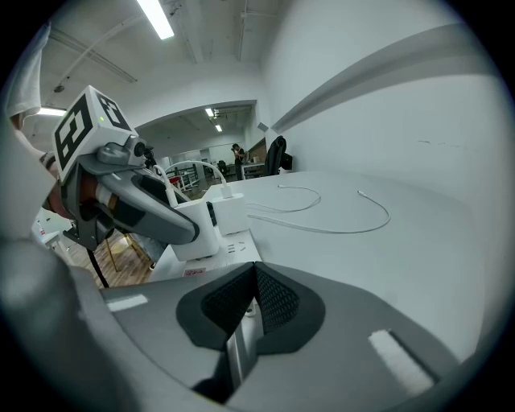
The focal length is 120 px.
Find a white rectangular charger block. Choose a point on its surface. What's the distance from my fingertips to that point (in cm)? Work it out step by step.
Where the fingertips would meet: pixel (251, 260), depth ≈ 10.7 cm
White rectangular charger block: pixel (229, 211), depth ≈ 17.5 cm
Forward = object depth - fingertip depth = 17.5 - 10.7 = 6.8 cm
Right of the fingertips ≈ -3.6 cm
Down from the fingertips ≈ -4.2 cm
Total distance = sqrt(forward^2 + right^2 + down^2) = sqrt(6.8^2 + (-3.6)^2 + (-4.2)^2) = 8.8 cm
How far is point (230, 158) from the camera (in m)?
5.419
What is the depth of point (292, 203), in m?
0.347
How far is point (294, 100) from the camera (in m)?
1.246
